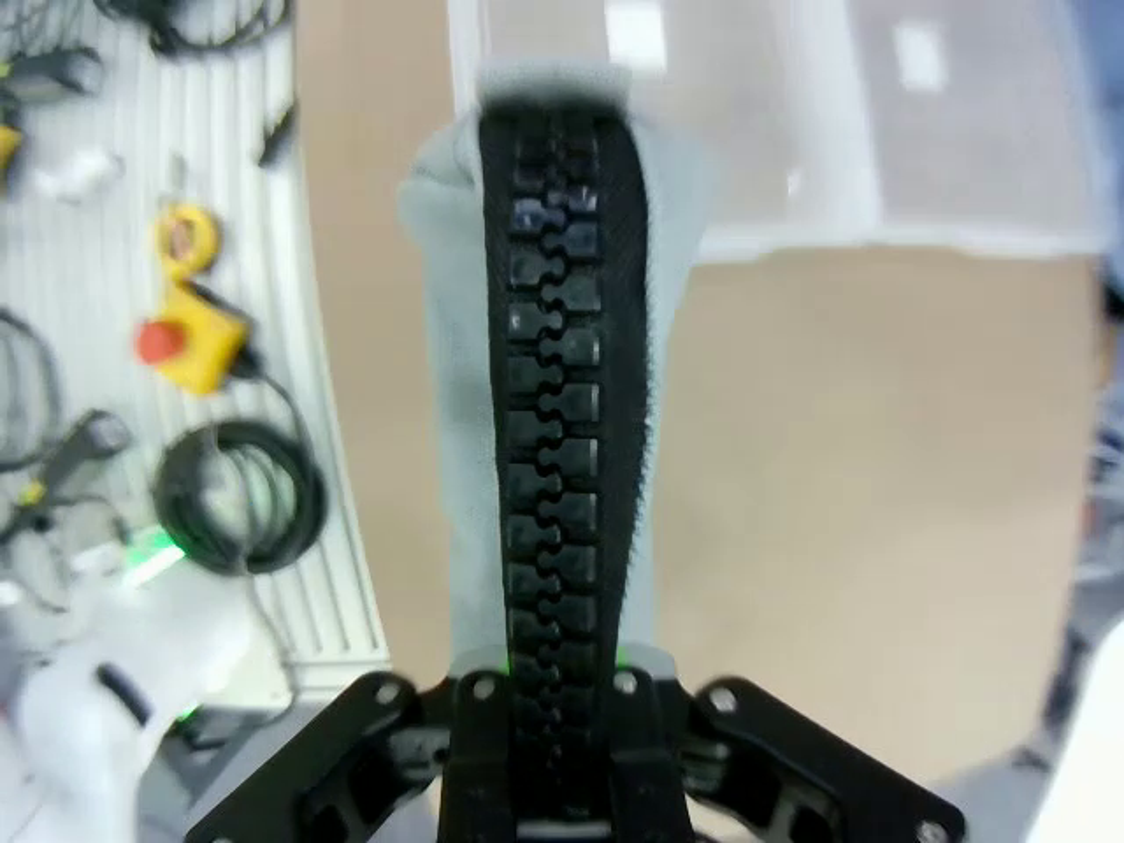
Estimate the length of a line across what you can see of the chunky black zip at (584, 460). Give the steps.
Actual span ≈ 2.1 cm
Edges: (497, 464), (641, 458)
Span in the image = √((641 - 497)² + (464 - 458)²) = 144 px
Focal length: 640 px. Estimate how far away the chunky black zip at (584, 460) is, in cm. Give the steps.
Distance from the camera = focal length × actual span / span in the image = 640 × 2.1 / 144 = 9.3 cm
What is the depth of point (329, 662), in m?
0.58
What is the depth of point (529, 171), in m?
0.09
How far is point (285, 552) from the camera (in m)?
0.52
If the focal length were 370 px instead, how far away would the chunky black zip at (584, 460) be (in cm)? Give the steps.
Distance from the camera = focal length × actual span / span in the image = 370 × 2.1 / 144 = 5.4 cm
